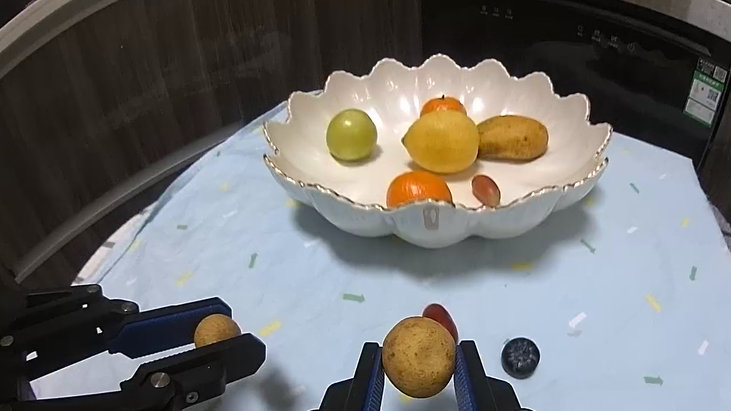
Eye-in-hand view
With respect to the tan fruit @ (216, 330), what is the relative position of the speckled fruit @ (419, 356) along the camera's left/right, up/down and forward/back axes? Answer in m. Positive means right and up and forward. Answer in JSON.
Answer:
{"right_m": 0.081, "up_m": -0.002, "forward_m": -0.015}
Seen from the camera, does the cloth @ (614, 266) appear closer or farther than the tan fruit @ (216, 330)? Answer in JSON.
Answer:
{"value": "farther"}
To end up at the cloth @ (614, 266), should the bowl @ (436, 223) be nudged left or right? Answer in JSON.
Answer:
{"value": "right"}
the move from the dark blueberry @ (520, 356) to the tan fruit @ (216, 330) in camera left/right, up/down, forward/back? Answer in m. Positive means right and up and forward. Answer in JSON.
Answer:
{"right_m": -0.135, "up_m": 0.023, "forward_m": -0.053}
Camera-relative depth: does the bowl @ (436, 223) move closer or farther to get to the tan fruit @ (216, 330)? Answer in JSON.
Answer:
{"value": "closer"}
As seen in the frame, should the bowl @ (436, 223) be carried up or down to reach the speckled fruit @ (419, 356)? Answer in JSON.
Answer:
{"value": "down"}
